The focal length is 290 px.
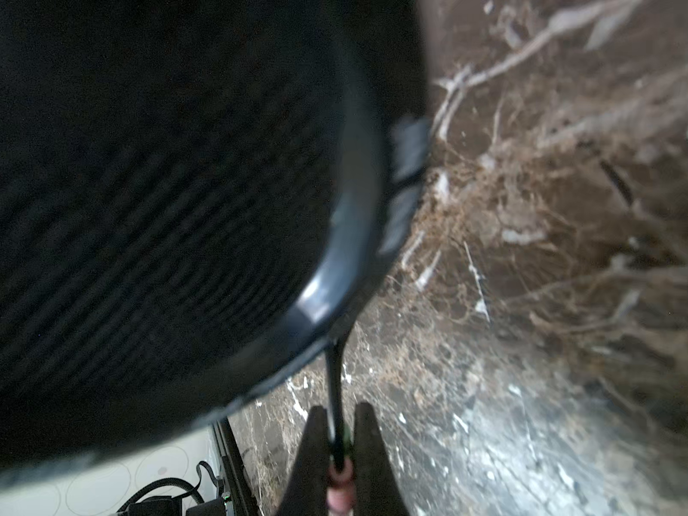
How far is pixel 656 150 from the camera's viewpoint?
84 millimetres

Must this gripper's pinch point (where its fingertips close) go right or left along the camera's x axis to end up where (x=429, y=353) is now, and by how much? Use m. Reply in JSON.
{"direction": "right", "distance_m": 0.045}

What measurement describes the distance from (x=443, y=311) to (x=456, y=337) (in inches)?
0.52

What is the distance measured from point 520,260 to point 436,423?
0.084 m

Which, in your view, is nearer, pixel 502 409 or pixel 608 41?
pixel 608 41

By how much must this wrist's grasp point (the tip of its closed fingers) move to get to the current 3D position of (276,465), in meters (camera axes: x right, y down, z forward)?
(-0.072, 0.163, 0.224)

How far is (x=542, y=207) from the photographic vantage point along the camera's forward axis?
0.108 m

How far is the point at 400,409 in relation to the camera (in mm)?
165

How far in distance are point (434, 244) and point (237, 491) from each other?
0.490 metres

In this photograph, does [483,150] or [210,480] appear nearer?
[483,150]

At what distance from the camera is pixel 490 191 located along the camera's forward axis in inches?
4.94

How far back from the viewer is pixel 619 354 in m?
0.088

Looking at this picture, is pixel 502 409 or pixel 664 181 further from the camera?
pixel 502 409

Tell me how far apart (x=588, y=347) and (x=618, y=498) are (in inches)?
1.59

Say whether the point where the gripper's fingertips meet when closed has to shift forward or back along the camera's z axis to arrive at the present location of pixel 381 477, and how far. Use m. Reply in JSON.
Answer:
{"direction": "back", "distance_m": 0.031}

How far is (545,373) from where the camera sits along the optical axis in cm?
10.5

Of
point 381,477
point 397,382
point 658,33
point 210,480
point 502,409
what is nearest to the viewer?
point 381,477

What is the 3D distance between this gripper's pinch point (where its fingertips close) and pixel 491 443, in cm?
7.0

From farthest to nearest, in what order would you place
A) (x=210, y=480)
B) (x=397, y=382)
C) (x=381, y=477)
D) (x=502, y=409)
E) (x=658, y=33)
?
(x=210, y=480)
(x=397, y=382)
(x=502, y=409)
(x=658, y=33)
(x=381, y=477)

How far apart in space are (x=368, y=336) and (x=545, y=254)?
4.51 inches

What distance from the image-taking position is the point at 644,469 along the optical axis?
83 mm

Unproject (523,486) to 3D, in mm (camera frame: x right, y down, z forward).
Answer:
(67, 80, 109)

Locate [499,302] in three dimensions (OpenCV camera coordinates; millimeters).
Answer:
(64, 17, 120)

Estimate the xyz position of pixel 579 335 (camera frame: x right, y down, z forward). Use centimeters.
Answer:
(7.8, 2.4, 9.7)

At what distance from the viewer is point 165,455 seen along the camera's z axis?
663mm

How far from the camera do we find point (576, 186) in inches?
3.91
